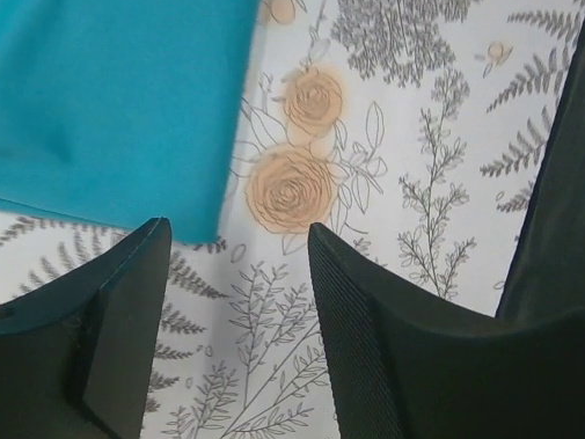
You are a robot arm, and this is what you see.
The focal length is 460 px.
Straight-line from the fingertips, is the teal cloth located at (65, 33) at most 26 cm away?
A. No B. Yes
B. Yes

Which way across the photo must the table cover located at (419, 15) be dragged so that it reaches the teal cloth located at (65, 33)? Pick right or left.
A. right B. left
B. left

